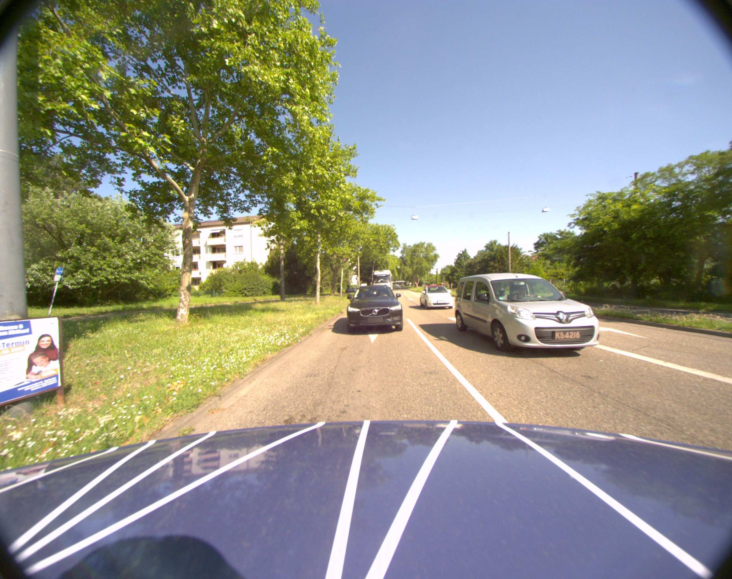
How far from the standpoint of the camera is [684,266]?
51.1ft

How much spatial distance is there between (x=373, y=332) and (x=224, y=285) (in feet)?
95.4

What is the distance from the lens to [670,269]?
17804mm

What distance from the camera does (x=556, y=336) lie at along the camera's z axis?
5348mm

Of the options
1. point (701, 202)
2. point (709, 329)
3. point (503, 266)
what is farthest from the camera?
point (503, 266)

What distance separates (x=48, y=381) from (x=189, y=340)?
473 centimetres

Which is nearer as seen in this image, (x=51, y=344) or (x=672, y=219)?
(x=51, y=344)

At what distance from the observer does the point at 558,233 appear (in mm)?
55359

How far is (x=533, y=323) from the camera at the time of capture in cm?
533

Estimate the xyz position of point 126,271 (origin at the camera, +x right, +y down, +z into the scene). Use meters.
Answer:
(-18.58, -1.57, 19.84)

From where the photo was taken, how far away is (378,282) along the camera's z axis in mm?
35345

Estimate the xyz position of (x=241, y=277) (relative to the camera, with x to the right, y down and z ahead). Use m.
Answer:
(-17.00, -1.96, 34.55)

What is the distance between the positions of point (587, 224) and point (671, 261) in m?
5.23

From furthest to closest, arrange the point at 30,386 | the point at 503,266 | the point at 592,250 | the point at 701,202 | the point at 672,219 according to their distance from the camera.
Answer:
1. the point at 503,266
2. the point at 592,250
3. the point at 672,219
4. the point at 701,202
5. the point at 30,386

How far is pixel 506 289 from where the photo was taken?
665 centimetres

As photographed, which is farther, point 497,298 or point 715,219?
point 715,219

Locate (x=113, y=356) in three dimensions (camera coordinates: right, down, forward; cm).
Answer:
(-600, 152, 609)

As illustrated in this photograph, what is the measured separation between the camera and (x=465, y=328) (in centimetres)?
777

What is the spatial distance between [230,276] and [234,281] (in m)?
0.75

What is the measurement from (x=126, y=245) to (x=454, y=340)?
87.2 ft

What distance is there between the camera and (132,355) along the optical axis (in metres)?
6.22

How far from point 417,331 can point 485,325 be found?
323cm

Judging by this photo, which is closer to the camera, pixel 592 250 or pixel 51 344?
pixel 51 344
